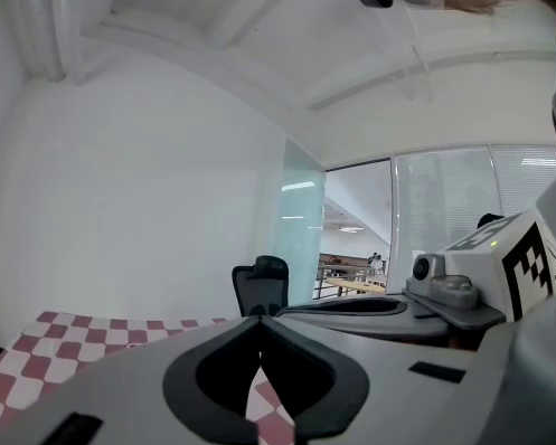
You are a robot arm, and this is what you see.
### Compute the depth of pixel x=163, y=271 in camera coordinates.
1.00 m

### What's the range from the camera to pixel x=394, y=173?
1.76 m

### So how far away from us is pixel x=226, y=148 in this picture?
1.38 m

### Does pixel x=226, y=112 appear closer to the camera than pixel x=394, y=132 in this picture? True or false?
true

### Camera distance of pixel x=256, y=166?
1.61 m

